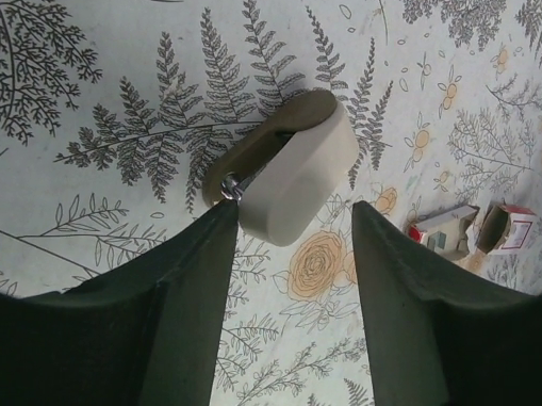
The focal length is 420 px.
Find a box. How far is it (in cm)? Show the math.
Location: (505, 234)
Opposite edges: (497, 254), (516, 205)
Span in the image = sqrt((516 - 497)^2 + (254 - 205)^2) = 53 px
Real span ≈ 4.4 cm
Depth = focal length * real span / span in the image = 420 * 4.4 / 53 = 34.9 cm
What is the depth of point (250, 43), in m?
0.162
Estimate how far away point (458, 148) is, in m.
0.280
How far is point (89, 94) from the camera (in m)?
0.131
